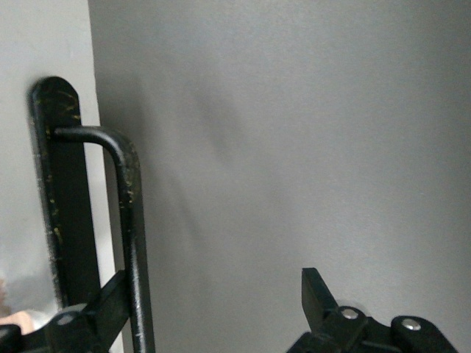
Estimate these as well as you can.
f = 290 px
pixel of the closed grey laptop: Closed grey laptop not found
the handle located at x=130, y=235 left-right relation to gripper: Left
